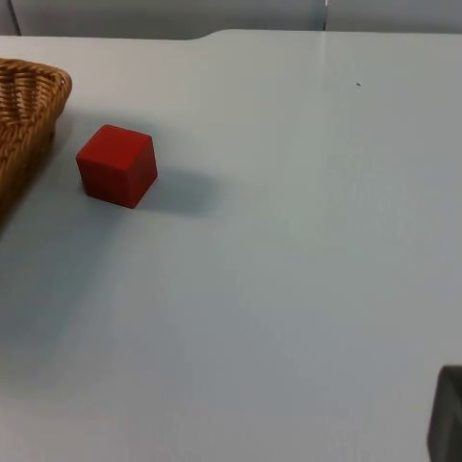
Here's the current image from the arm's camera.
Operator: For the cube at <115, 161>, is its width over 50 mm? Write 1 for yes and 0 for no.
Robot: 1
